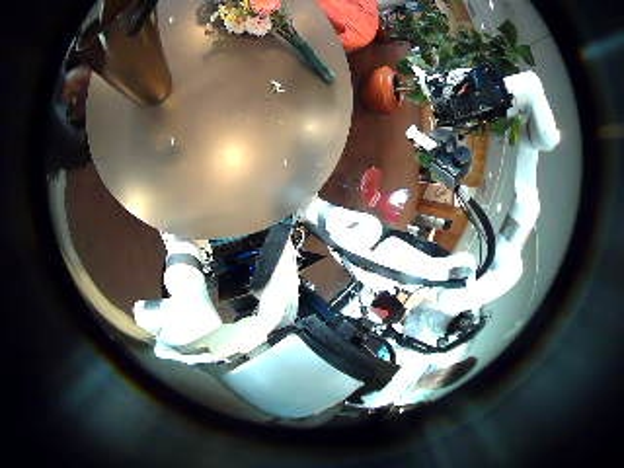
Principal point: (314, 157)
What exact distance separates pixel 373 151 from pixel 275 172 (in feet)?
7.08

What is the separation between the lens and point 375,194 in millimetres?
1641

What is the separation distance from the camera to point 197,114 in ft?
0.87

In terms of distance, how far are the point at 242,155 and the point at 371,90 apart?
180.4 cm

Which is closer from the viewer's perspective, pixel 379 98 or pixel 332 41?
pixel 332 41

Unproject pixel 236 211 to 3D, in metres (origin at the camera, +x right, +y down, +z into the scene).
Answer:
(-0.202, 0.139, 0.345)

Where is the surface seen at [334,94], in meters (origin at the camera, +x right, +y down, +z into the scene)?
(0.077, -0.244, 0.537)

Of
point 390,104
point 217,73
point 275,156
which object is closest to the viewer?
point 217,73

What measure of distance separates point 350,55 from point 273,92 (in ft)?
6.07

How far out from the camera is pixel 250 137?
0.35m

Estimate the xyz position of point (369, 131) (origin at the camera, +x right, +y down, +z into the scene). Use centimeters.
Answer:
(83.4, -40.4, 214.2)

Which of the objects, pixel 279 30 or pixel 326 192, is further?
pixel 326 192

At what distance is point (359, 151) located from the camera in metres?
2.02

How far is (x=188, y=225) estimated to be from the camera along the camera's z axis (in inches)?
10.30

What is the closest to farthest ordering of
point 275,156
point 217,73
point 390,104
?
point 217,73, point 275,156, point 390,104

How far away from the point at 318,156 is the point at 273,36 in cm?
41.8

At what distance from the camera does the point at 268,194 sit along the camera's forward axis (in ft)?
1.32

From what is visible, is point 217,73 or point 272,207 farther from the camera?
point 272,207

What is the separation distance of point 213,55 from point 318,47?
36.6 centimetres

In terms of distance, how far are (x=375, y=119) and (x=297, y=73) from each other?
2.12 meters

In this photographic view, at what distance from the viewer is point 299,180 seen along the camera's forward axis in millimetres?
468

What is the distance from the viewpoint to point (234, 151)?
332mm

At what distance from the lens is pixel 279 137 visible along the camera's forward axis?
16.09 inches
